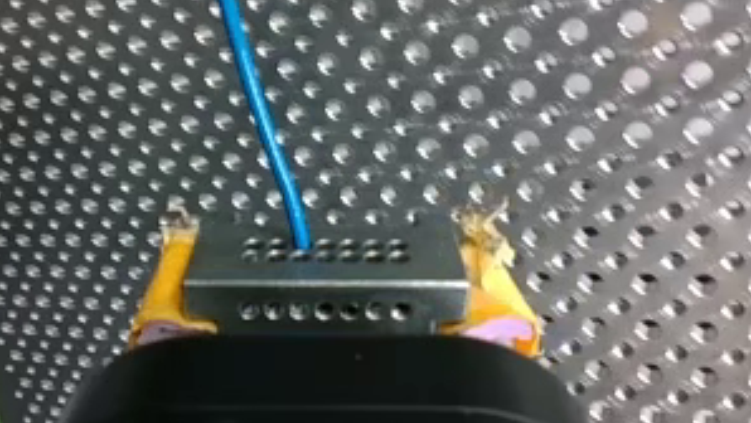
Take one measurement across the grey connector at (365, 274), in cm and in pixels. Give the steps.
Actual size ≈ 4.2 cm
Edges: (185, 274), (464, 274)
Apparent size = 464 - 185 = 279 px
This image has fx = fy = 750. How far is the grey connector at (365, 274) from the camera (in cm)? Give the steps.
Distance = focal length × actual size / apparent size = 750 × 4.2 / 279 = 11.3 cm
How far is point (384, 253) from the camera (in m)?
0.12
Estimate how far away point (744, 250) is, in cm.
27.7
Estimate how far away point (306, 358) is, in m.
0.09
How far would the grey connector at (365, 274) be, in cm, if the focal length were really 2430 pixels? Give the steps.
Distance = focal length × actual size / apparent size = 2430 × 4.2 / 279 = 36.6 cm
